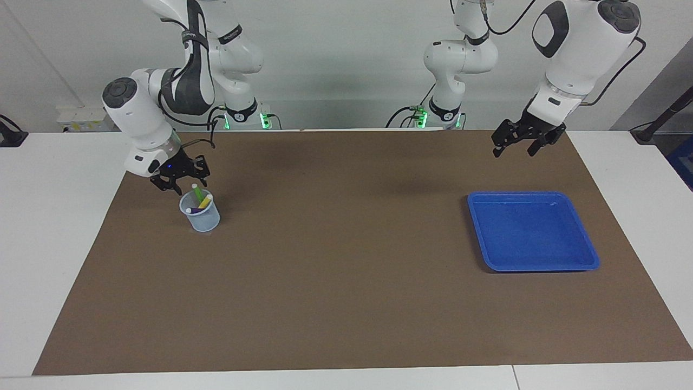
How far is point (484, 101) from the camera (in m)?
1.950
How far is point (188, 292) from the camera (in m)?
0.885
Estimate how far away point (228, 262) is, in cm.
93.8
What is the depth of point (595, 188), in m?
1.115
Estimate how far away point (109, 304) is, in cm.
86.3
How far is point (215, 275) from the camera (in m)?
0.915
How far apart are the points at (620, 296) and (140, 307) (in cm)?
127.9
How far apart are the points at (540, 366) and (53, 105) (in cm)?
248.8
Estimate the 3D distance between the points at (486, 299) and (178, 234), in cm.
89.3
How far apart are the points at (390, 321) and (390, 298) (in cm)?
5.9
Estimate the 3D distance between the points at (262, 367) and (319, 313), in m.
0.180
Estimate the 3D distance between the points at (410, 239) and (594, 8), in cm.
66.3
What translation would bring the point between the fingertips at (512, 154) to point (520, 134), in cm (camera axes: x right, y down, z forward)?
-2.3, -3.4, -8.1
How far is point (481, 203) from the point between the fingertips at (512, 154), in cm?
27.6
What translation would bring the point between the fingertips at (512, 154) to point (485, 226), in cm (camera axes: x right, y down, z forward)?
1.8, 19.4, 20.2
